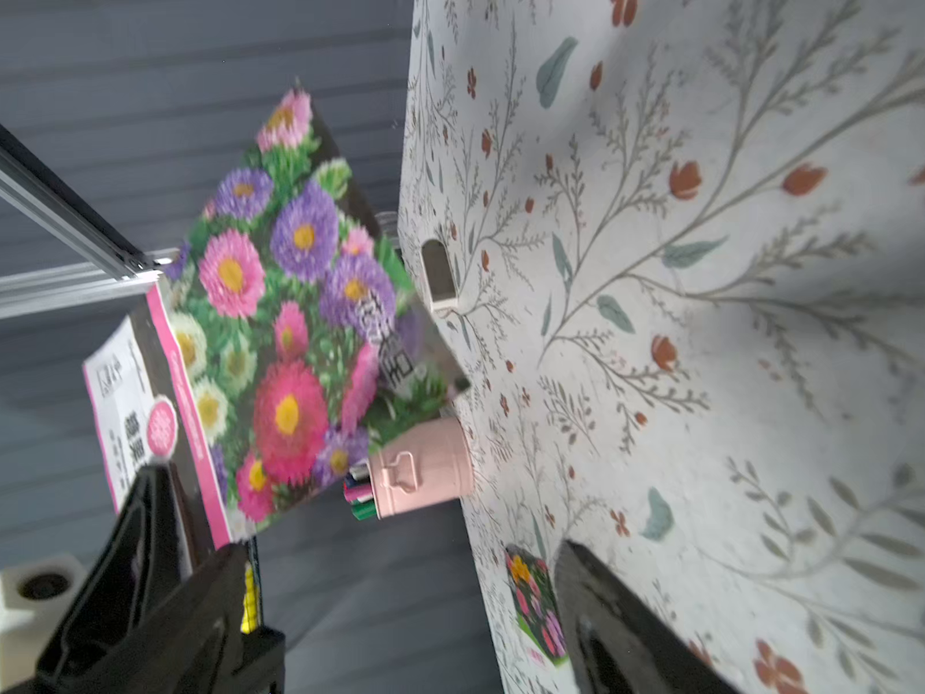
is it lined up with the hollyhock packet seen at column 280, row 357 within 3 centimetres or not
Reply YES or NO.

NO

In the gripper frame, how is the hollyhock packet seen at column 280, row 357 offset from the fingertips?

left: 4.6 centimetres; up: 2.1 centimetres; forward: 5.8 centimetres

